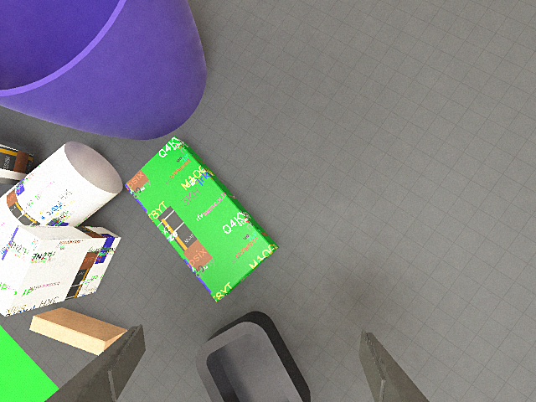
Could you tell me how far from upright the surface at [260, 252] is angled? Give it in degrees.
90

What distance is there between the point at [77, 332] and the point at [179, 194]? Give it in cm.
13.6

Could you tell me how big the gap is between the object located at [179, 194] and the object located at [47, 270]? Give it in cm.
4.4

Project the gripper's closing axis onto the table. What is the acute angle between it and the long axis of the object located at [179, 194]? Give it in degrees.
47

